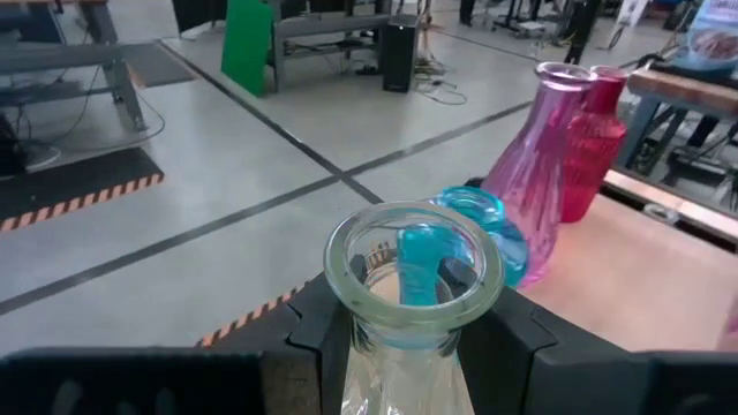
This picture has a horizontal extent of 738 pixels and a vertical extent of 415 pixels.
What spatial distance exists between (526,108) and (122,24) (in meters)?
4.261

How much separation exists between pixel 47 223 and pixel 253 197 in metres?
0.946

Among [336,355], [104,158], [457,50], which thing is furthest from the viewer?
[457,50]

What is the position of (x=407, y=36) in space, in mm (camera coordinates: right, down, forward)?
(318, -1532, 3263)

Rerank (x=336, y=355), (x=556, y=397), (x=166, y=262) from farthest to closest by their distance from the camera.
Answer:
(x=166, y=262)
(x=336, y=355)
(x=556, y=397)

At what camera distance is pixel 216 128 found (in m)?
2.653

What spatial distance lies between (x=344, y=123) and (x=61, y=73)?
1.918m

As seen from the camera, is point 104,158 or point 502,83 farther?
point 502,83

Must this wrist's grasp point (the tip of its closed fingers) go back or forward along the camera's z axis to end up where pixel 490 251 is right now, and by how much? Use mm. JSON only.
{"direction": "back", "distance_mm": 25}

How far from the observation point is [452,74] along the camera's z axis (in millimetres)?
4000

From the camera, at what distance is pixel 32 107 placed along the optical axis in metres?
2.603

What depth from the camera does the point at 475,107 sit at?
10.852 ft

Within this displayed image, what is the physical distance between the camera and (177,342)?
1.318 metres

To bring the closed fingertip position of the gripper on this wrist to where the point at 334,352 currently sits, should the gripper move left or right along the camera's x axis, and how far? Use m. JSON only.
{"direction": "left", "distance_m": 0.017}

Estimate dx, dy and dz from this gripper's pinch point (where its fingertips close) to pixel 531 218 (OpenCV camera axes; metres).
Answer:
(0.097, -0.014, 0.139)

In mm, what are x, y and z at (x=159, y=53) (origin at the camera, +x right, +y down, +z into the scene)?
(-2219, -1651, 3879)

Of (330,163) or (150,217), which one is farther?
(330,163)

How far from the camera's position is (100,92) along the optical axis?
252.3cm

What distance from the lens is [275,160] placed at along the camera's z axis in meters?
2.368

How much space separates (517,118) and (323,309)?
345.1 centimetres

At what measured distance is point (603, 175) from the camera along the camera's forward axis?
0.312 meters

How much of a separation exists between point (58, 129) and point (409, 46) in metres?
2.717

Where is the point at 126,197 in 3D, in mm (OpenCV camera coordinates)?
(-1299, -71, 1963)

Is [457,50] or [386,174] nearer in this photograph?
[386,174]

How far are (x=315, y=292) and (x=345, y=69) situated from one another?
4069 millimetres

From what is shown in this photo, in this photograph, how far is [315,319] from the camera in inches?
2.72

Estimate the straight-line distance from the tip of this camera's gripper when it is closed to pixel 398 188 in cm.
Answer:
211.0
